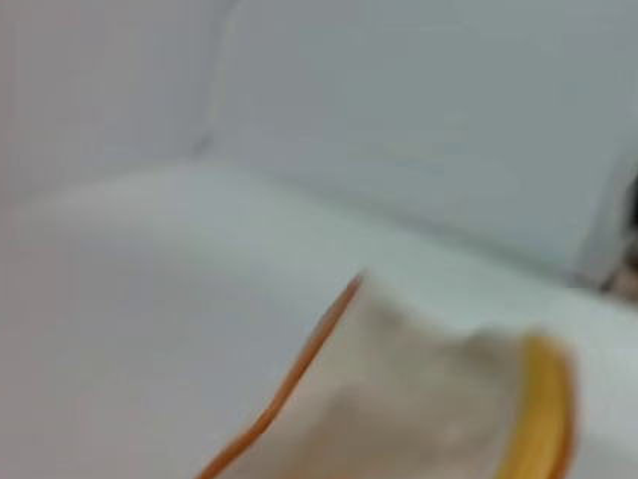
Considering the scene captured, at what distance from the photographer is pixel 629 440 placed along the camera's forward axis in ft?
2.016

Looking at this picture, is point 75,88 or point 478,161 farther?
point 478,161

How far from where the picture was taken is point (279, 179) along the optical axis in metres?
1.002

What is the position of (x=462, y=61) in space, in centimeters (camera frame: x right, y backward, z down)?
(14.3, -90.9, -17.7)

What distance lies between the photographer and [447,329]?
28.62 inches

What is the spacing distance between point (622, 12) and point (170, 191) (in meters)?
0.456

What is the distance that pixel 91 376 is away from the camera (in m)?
0.522

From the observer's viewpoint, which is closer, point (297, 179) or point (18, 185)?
point (18, 185)

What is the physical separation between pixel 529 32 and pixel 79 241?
466mm

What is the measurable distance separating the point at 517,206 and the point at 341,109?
207 mm

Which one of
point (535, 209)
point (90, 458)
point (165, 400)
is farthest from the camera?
point (535, 209)

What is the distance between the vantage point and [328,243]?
34.23 inches

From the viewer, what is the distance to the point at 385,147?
95.4 cm

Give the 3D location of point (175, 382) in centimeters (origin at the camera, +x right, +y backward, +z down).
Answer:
(-8.3, -53.8, 8.3)

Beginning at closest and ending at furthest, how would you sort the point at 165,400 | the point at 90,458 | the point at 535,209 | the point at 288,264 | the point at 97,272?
the point at 90,458 → the point at 165,400 → the point at 97,272 → the point at 288,264 → the point at 535,209

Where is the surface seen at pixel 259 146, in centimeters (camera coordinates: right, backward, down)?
(-6.4, -100.1, -10.2)

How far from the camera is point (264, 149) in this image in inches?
39.36

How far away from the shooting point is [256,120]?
3.265ft

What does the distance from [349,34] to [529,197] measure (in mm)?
247

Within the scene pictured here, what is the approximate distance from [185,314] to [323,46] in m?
0.416

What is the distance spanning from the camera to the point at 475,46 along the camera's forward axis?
902 mm

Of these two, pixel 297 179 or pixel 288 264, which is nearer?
pixel 288 264

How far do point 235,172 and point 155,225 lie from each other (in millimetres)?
237
